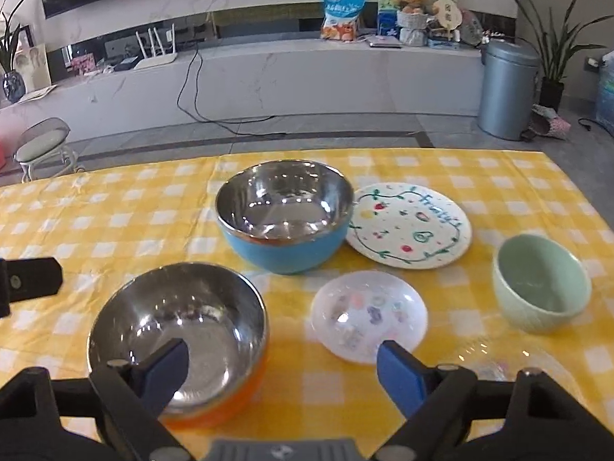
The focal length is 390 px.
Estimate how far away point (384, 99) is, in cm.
158.4
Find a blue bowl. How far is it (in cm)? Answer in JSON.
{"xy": [285, 212], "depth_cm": 38.2}
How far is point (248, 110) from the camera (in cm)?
165.7
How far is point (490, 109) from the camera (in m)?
1.405
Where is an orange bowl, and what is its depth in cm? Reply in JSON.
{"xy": [177, 320], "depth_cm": 28.9}
